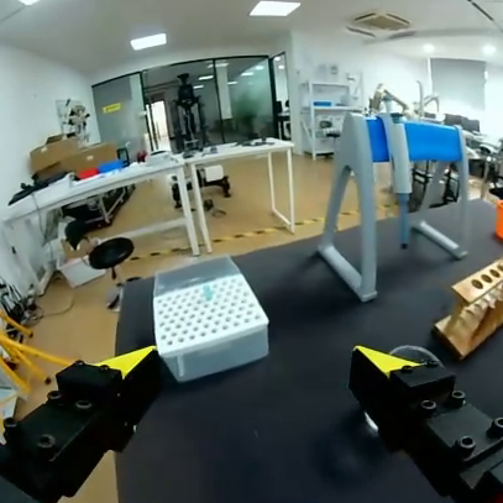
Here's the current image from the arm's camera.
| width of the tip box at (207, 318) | 0.133 m |
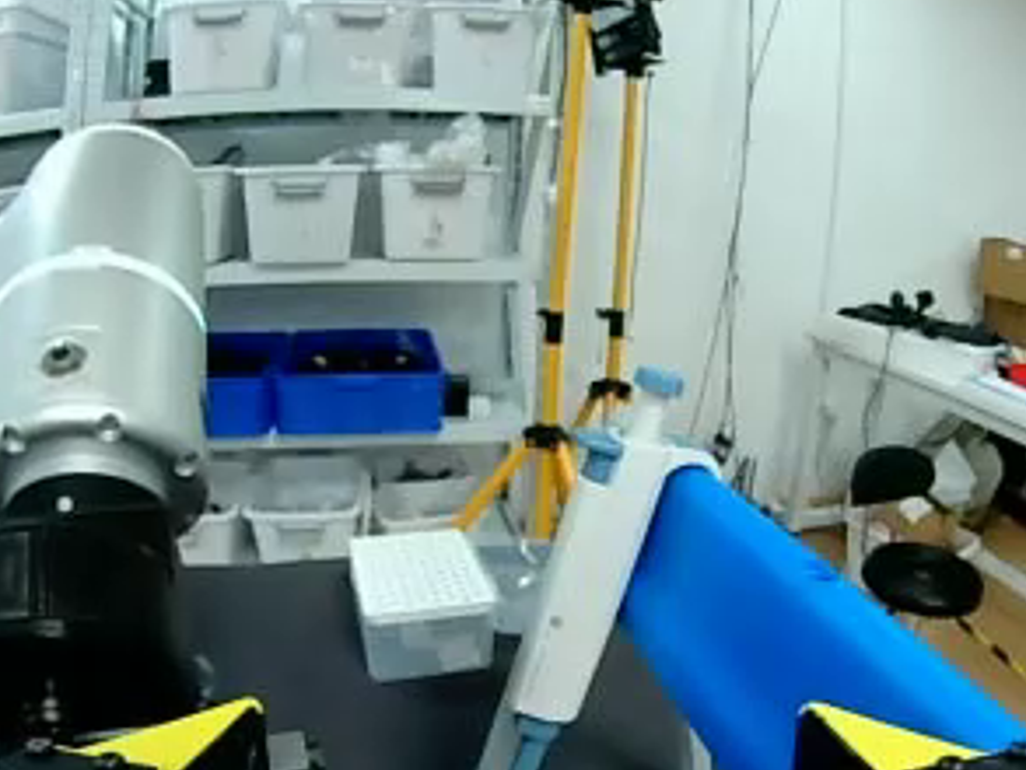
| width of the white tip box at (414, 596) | 0.108 m |
